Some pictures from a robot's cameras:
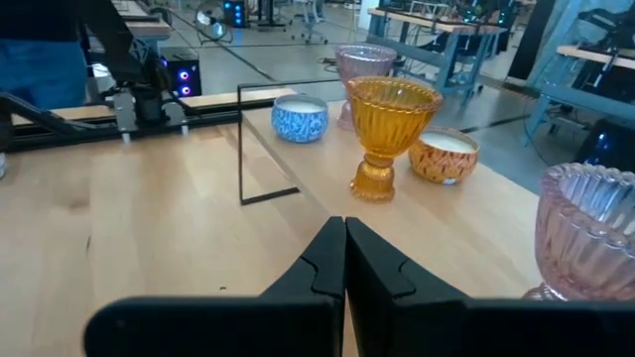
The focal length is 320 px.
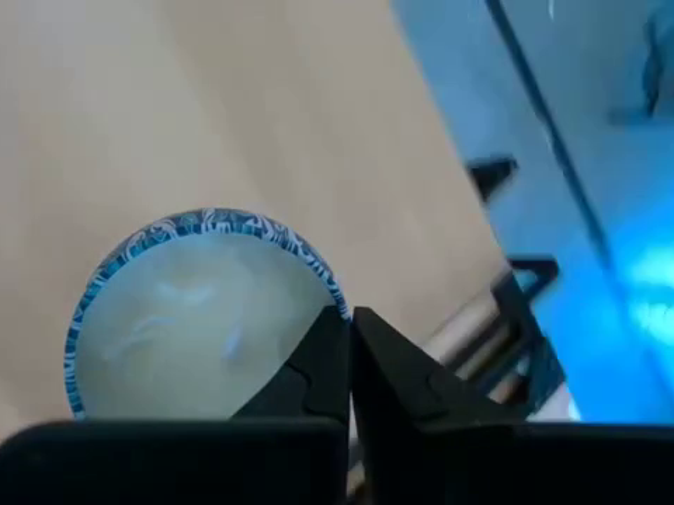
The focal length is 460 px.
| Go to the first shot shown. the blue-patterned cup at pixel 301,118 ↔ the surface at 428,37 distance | 369.6 cm |
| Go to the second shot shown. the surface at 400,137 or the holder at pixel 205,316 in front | the holder at pixel 205,316 |
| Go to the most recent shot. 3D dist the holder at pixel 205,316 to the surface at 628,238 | 214.2 cm |
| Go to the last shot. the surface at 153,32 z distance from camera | 32.3 cm |
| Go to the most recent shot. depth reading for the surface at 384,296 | 42.0 cm |
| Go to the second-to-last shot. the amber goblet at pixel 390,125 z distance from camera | 22.6 cm |
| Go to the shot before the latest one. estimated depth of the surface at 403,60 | 367.4 cm |
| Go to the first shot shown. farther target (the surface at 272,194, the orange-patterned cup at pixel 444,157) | the surface at 272,194 |
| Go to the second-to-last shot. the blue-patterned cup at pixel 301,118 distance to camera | 32.6 cm |
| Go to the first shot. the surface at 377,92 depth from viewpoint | 25.9 cm |
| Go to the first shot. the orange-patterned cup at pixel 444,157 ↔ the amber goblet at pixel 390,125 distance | 8.8 cm |
